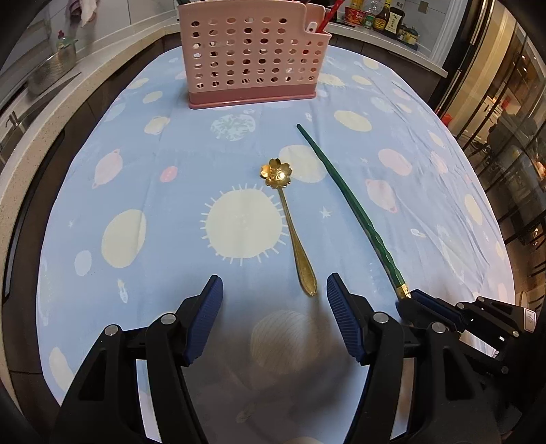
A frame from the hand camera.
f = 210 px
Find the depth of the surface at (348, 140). Its depth is about 23 centimeters.
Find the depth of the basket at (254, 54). Its depth is about 18 centimeters.
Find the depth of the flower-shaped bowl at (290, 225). Its depth is about 17 centimeters.
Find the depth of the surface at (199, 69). Its depth is about 19 centimeters.
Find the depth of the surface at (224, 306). Its depth is about 13 centimeters.
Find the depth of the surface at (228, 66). Its depth is about 19 centimeters.
